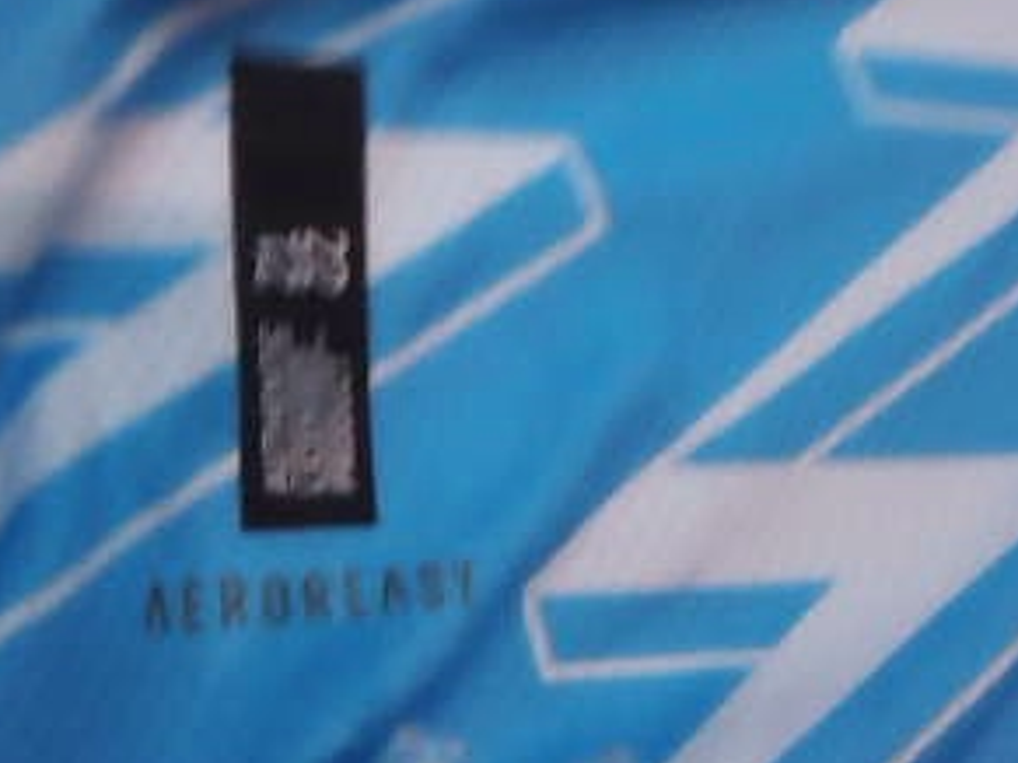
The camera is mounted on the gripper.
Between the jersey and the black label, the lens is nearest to the black label.
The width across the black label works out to 1.6 cm.
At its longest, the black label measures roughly 5.2 cm.
